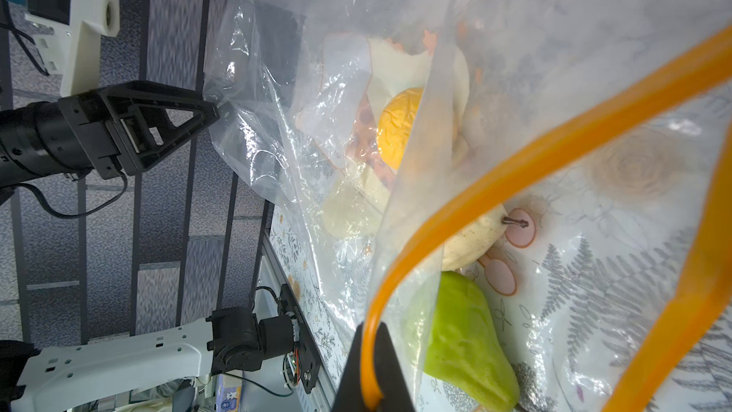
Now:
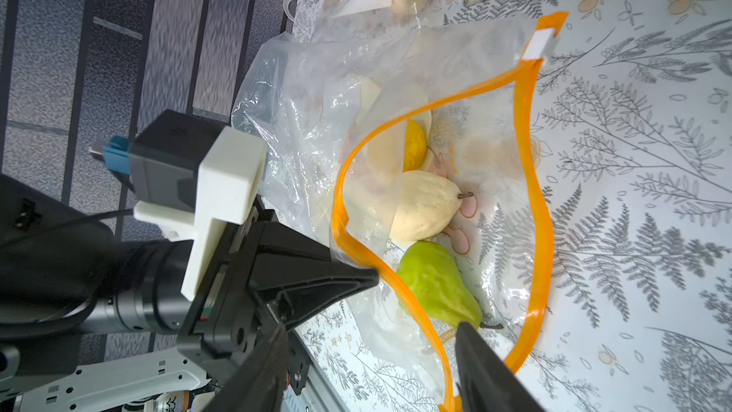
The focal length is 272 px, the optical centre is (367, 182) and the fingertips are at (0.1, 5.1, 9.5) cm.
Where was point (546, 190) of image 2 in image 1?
[685, 232]
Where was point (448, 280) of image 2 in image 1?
[477, 345]
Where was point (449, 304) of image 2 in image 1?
[473, 374]
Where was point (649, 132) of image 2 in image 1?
out of view
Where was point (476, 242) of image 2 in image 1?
[532, 285]
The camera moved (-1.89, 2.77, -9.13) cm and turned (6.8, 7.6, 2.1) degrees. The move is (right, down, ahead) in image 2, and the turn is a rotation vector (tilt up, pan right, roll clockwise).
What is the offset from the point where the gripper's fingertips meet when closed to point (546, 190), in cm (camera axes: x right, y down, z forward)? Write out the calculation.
Match in image 1: (685, 232)
Lens distortion: small
Corrected for the turn = (685, 232) rotated by (-6.8, -7.6, -2.1) degrees = (619, 247)
Parallax in x = 619 − 546 = 73 px
Pixels from centre = 619 − 367 = 252 px
Depth = (focal length × move right − pixels from centre × move ahead) / parallax = (272 × (-1.89) − 252 × (-9.13)) / 73 = (-514.08 − (-2300.76)) / 73 = 1786.68 / 73 = 24.5 cm
Right of the camera = (x − centre x) × depth / focal length = (546 − 367) × 24.5 / 272 = 16.1 cm
Down from the camera = (y − centre y) × depth / focal length = (190 − 182) × 24.5 / 272 = 0.7 cm
From the fingertips = (right, down, depth) − fingertips = (16.1, 0.7, 24.5) − (0.1, 5.1, 9.5) = (16.0, -4.4, 15.0) cm
If I closed now, would that point be between the fingertips? no
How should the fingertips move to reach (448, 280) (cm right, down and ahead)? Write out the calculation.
Match in image 1: (477, 345)
Lens distortion: small
Corrected for the turn = (477, 345) rotated by (-6.8, -7.6, -2.1) degrees = (450, 379)
Parallax in y = 379 − 280 = 99 px
Pixels from centre = 379 − 182 = 197 px
Depth = (focal length × move down − pixels from centre × move ahead) / parallax = (272 × 2.77 − 197 × (-9.13)) / 99 = (753.44 − (-1798.61)) / 99 = 2552.05 / 99 = 25.8 cm
Right of the camera ≈ 7.7 cm
Down from the camera ≈ 8.7 cm
From the fingertips = (right, down, depth) − fingertips = (7.7, 8.7, 25.8) − (0.1, 5.1, 9.5) = (7.6, 3.6, 16.3) cm
If I closed now, would that point be between the fingertips? no
